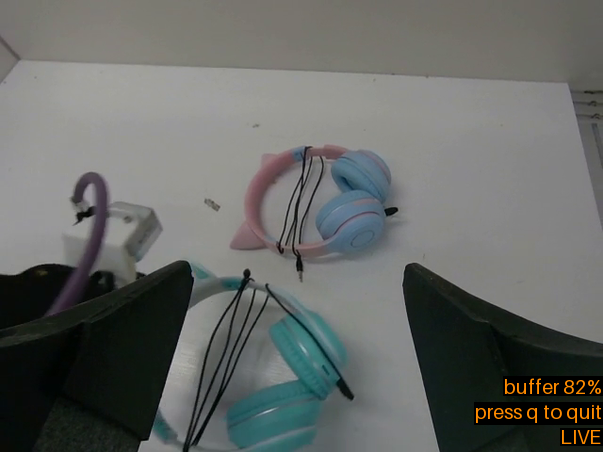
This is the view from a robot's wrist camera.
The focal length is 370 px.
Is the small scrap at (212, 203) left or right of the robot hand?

left

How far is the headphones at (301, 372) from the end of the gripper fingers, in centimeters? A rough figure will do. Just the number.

22

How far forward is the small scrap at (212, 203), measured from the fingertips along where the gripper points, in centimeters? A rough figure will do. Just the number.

31

